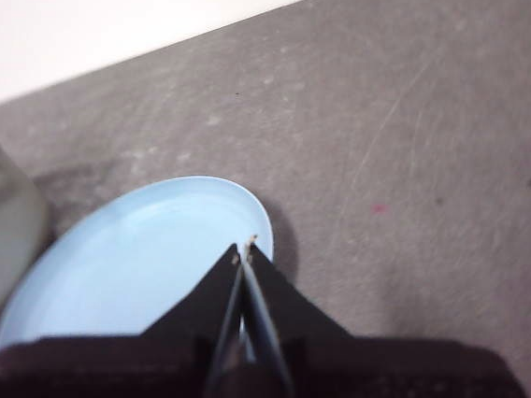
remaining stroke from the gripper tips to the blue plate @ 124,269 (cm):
16
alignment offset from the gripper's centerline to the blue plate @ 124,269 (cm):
left 9, down 11
